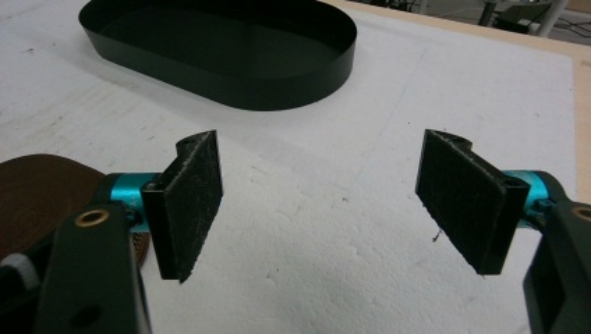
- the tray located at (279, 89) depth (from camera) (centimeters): 22.6
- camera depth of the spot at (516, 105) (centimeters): 23.8
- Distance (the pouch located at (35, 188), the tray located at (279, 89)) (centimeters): 15.9
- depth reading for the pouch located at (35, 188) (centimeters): 15.9
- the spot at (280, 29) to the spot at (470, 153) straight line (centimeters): 29.0
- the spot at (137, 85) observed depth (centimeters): 26.9
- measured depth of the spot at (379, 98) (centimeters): 24.8
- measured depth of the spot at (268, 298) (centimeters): 14.6
